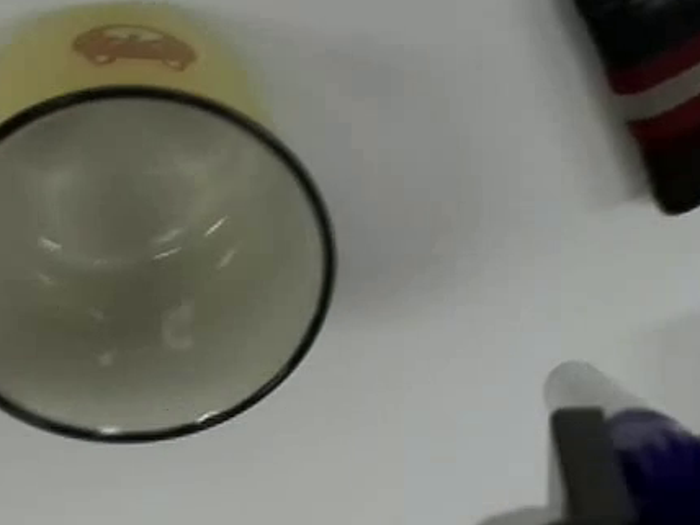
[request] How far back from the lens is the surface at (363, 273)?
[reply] about 40.6 cm
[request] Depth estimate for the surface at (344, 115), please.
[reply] about 37.7 cm
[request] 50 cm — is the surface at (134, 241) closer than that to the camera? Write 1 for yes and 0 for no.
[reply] 1
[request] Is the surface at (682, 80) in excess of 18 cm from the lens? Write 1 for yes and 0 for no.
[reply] 1
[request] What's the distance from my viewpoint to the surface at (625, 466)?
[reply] about 15.4 cm
